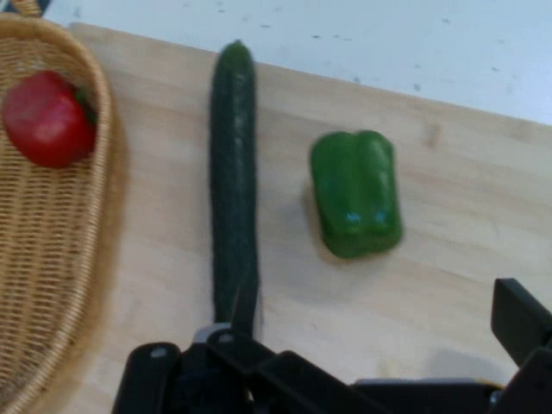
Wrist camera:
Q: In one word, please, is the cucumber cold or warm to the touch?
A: Unknown
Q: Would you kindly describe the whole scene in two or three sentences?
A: A long dark green cucumber and a green bell pepper rest on a light wooden surface, with a white surface beyond it. On the left is a woven basket with a shiny red vegetable or fruit inside. Black gripper parts are visible along the bottom and right edges of the view.
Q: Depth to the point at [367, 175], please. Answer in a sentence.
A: Along the camera's viewing axis, the point at [367, 175] is 357 mm out.
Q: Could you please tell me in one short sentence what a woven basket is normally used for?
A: It is normally used for holding or carrying things, such as fruit and vegetables.
